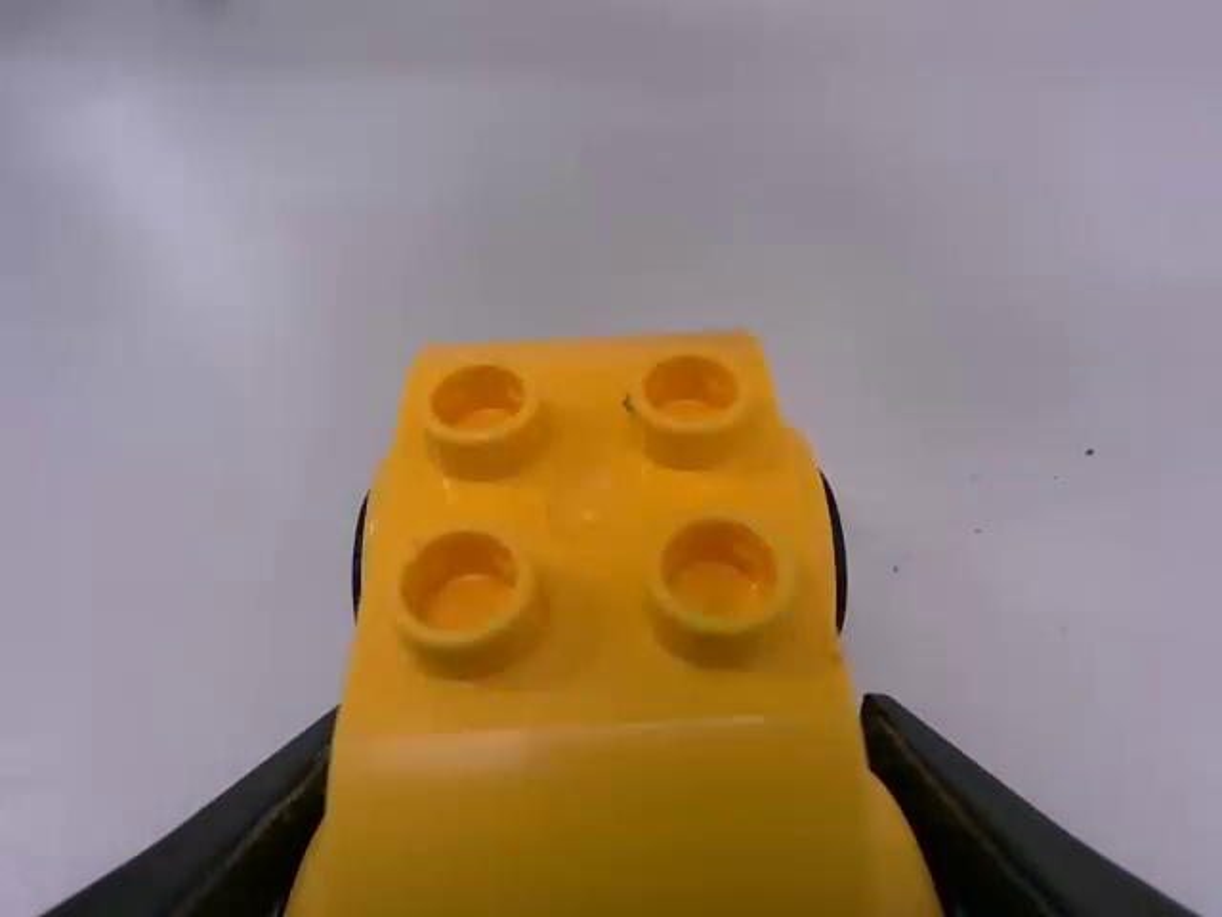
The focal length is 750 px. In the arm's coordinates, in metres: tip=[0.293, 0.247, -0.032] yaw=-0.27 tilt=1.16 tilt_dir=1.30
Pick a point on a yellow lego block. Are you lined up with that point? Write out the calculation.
Yellow lego block: pixel (600, 705)
Where the gripper would land, going straight down: (618, 742)
Gap right in the image ≈ -0.001 m
Gap up in the image ≈ -0.010 m, ignoring height (the point only appears above the landing spot because of the viewpoint)
Image right, in the arm's axes = (cos(yaw), sin(yaw)) = (cos(-0.27), sin(-0.27)) = (0.964, -0.267)
Image up, in the arm's axes = (-sin(yaw), cos(yaw)) = (0.267, 0.964)
Move = gap right · image right + gap up · image up = -0.001 · (0.964, -0.267) + (-0.010) · (0.267, 0.964) = (-0.004, -0.009) m
Goal = tip + move = (0.293, 0.247) + (-0.004, -0.009) = (0.289, 0.238) m
Distance to move = √((-0.004)² + (-0.009)²) = 0.010 m
Lined up (within 0.02 m)? 0.010 < 0.02, so yes
